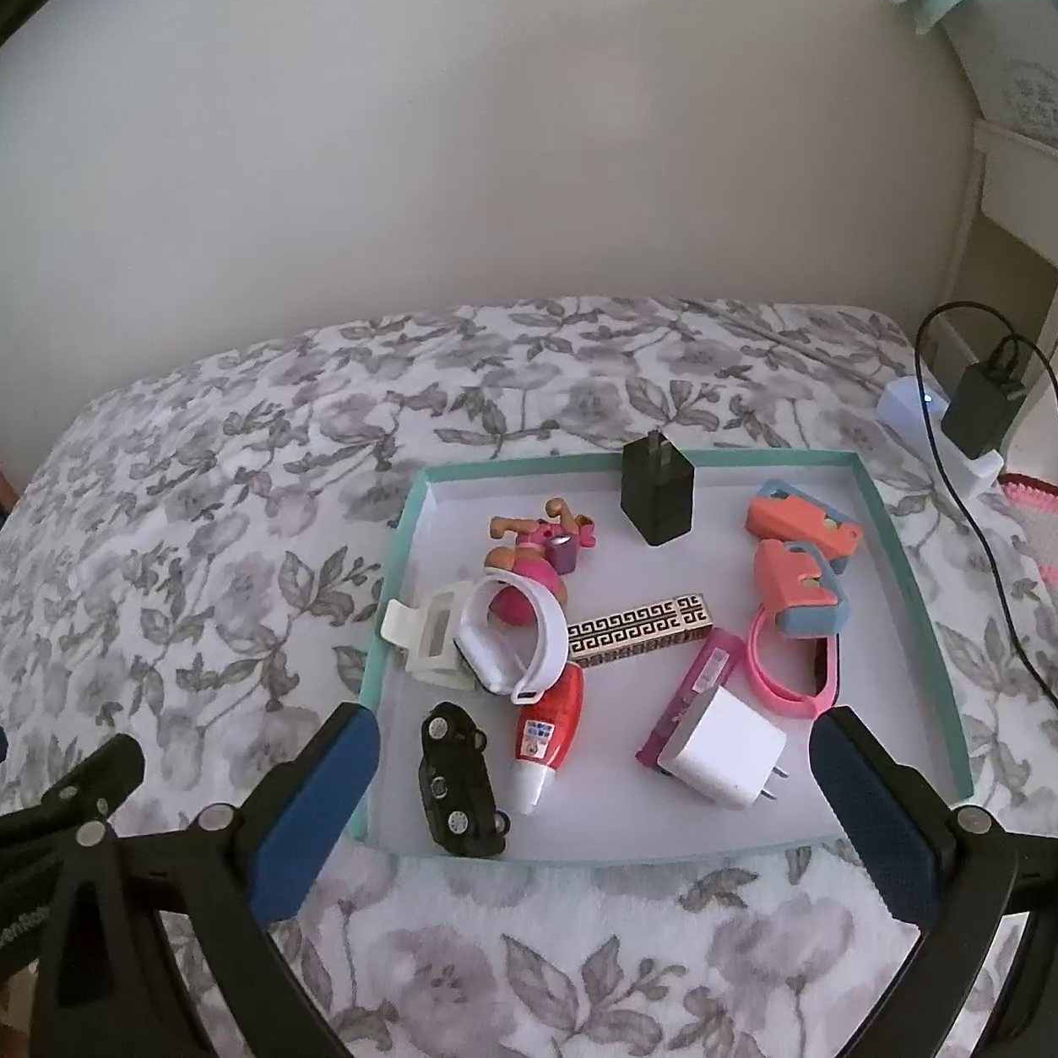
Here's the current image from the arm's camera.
**Question:** Which would be the incorrect pick if the instruction was 'take the one on the right in this view', the white charger at pixel (723, 755) or the black adapter?
**Answer:** the white charger

**Question:** If the black adapter were slid sideways to the nearer side edge of the photo, which edge would it reach, left or right?
**Answer:** right

**Question:** Where would you grab the teal-rimmed tray at pixel (897, 572), its right or left side, to pull it in toward the middle of the image?
**Answer:** left

**Question:** If things can only be pushed rightward in the camera's view, which of the white charger at pixel (723, 755) or the black toy car should be pushed to widen the gap between them?
**Answer:** the white charger

**Question:** Suppose the black toy car is moved to where the black charger at pixel (655, 489) now sits. Which way does it go in the image, right or left?
**Answer:** right

**Question:** Taking max over x of the image's centre point and the teal-rimmed tray at pixel (897, 572), which would be picked, the centre or the object?
**Answer:** the object

